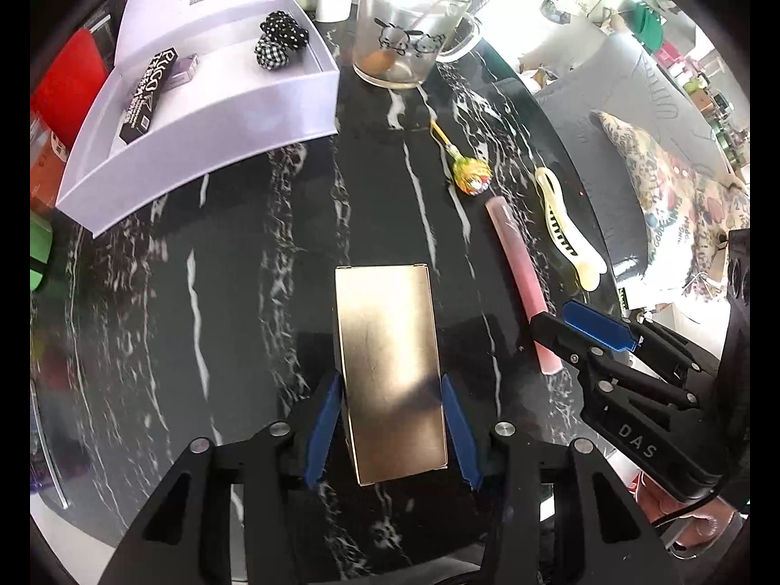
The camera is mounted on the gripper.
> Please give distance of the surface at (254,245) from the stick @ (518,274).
~7.0 inches
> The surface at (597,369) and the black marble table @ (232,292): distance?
~7.8 inches
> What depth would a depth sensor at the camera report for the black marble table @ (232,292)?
~5.7 inches
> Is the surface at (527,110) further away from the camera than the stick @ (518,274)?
yes
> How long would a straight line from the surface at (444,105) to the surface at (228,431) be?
~12.1 inches
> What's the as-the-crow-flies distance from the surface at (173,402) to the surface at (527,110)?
~17.1 inches
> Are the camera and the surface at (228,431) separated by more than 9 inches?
no
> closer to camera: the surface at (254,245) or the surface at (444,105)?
the surface at (254,245)
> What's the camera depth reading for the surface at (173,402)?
~4.9 inches
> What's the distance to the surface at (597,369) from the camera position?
~3.9 inches
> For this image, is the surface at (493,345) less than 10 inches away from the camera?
yes
